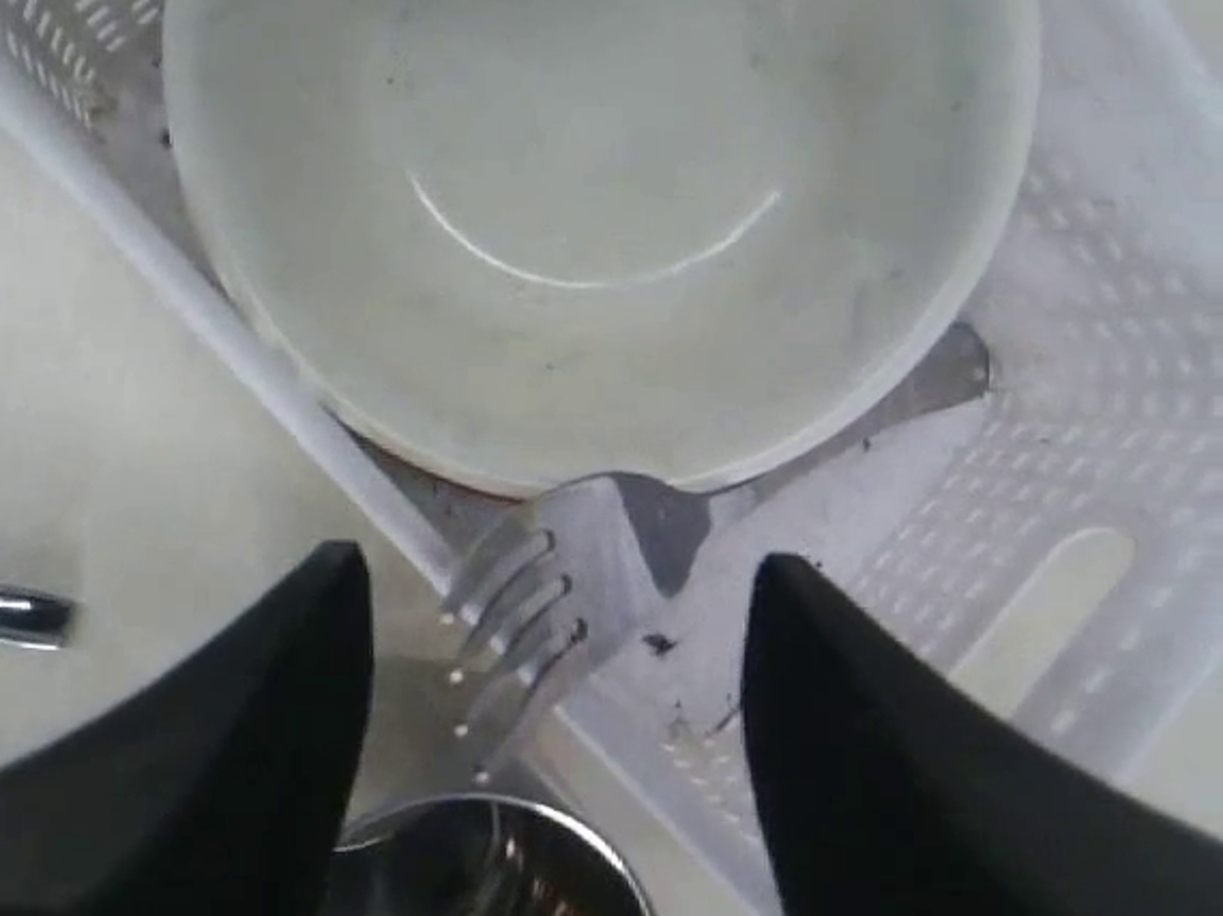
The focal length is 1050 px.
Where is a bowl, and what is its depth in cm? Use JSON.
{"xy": [614, 176], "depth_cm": 21.0}
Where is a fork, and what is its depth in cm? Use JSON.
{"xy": [576, 567], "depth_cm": 15.8}
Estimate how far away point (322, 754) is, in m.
0.098
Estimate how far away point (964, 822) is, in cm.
6.7
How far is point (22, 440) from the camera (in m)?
0.212
